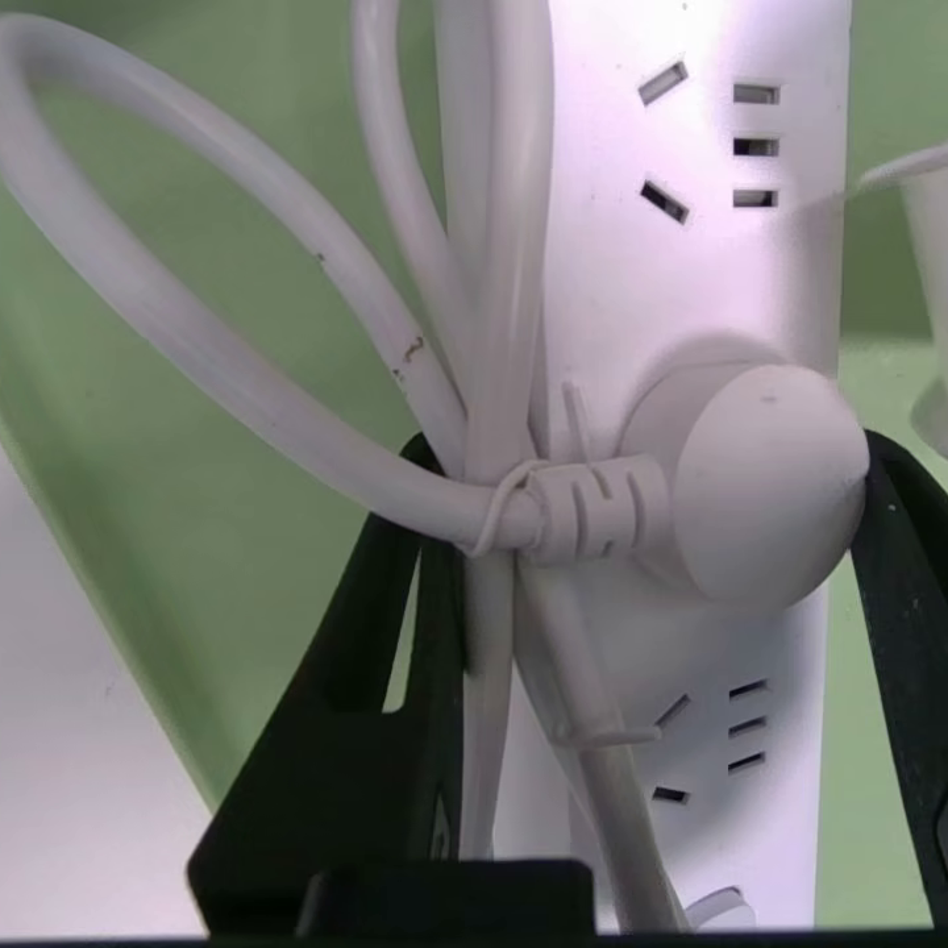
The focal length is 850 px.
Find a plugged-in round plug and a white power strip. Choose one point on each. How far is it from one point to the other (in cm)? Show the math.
Plugged-in round plug: at (745, 425), depth ≈ 10.9 cm
White power strip: at (693, 254), depth ≈ 11.6 cm
Offset in the image plane ≈ 2.5 cm
Depth offset = 11.6 − 10.9 = 0.7 cm
Total distance = √(offset in the image plane² + depth offset²) = √(2.5² + 0.7²) = 2.6 cm
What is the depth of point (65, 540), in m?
0.16
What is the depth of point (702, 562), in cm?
11.1
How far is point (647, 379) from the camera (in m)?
0.12
